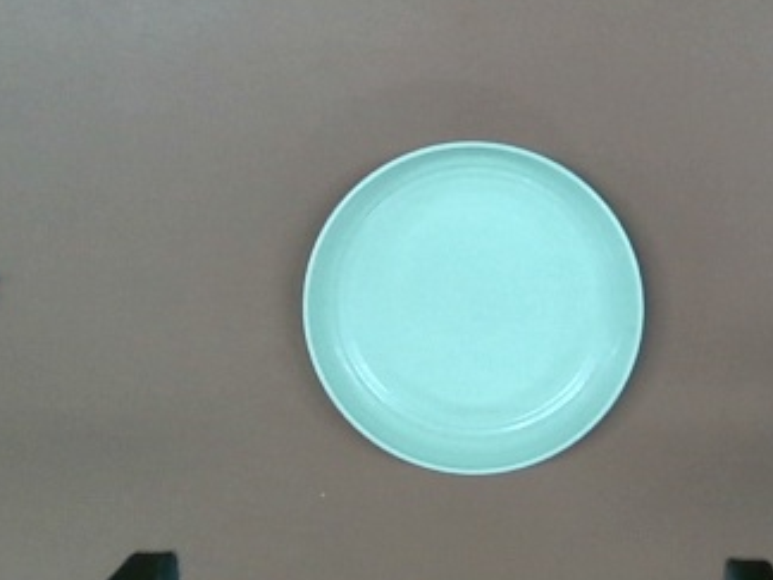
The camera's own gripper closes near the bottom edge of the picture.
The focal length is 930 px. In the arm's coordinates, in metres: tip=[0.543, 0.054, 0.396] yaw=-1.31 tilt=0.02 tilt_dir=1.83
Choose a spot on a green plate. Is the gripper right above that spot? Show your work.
Green plate: at (475, 280)
Going straight down, the gripper lands at: (510, 265)
Gap right in the picture ≈ -0.021 m
Gap up in the picture ≈ -0.009 m
Picture right, in the arm's axes = (cos(yaw), sin(yaw)) = (cos(-1.31), sin(-1.31)) = (0.258, -0.966)
Picture up, in the arm's axes = (-sin(yaw), cos(yaw)) = (0.966, 0.258)
Move = gap right × picture right + gap up × picture up = -0.021 × (0.258, -0.966) + (-0.009) × (0.966, 0.258) = (-0.014, 0.018) m
Target = tip + move = (0.543, 0.054) + (-0.014, 0.018) = (0.529, 0.072) m
Distance to move = √((-0.014)² + 0.018²) = 0.023 m
Lined up (within 0.02 m)? 0.023 ≥ 0.02, so no
